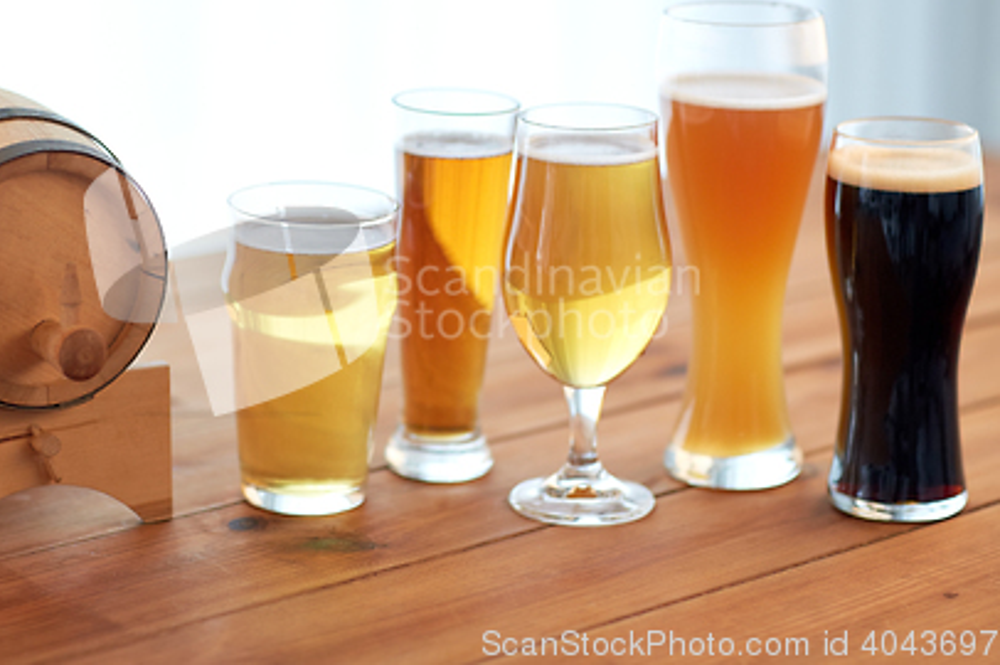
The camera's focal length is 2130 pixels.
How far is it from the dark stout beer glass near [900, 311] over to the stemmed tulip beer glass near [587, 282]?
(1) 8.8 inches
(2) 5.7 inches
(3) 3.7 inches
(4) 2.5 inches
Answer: (2) 5.7 inches
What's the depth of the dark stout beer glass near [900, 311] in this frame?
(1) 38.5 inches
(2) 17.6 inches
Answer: (1) 38.5 inches
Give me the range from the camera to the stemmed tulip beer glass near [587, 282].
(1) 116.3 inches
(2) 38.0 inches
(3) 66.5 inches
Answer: (2) 38.0 inches
